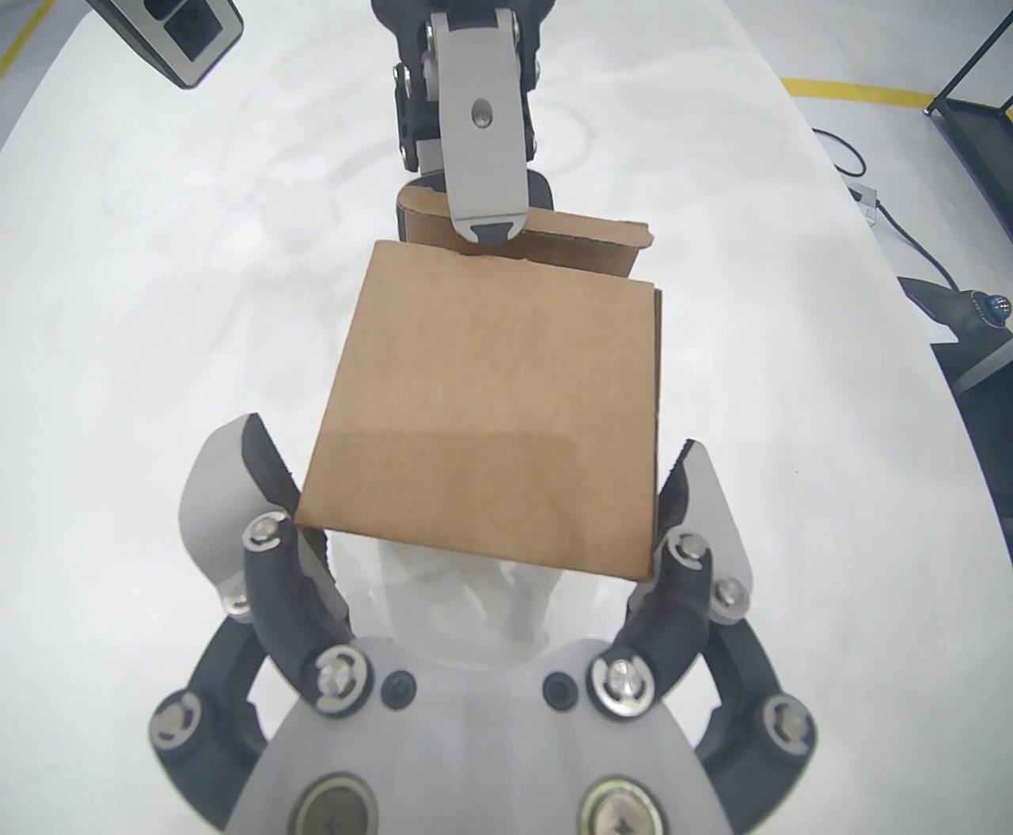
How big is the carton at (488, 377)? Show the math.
Physical size ≈ 8.2 cm
Edge pixels: (342, 354), (657, 405)
Apparent size = √((657 - 342)² + (405 - 354)²) = 319 px
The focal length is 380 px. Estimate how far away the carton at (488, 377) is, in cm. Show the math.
Distance = focal length · physical size / apparent size = 380 · 8.2 / 319 = 9.8 cm
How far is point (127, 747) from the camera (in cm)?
12.9
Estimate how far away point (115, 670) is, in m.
0.137
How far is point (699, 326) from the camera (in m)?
0.200
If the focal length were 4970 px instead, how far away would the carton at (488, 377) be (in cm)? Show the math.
Distance = focal length · physical size / apparent size = 4970 · 8.2 / 319 = 127.8 cm
